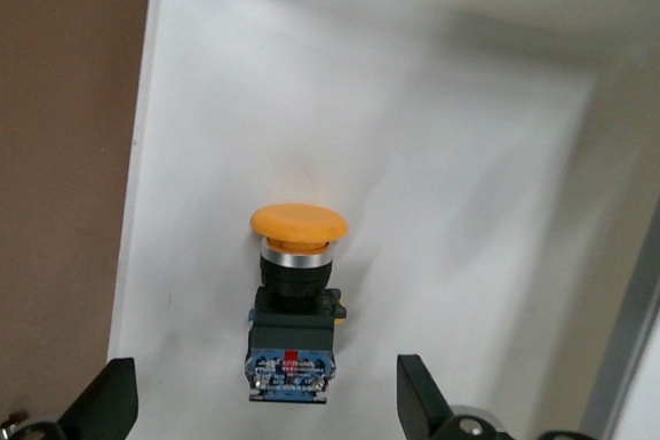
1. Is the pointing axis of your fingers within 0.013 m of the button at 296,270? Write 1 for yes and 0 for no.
0
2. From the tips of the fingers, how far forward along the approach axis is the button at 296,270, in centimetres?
2.3 cm
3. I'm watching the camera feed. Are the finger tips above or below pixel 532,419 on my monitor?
above
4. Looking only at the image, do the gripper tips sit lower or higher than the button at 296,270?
lower
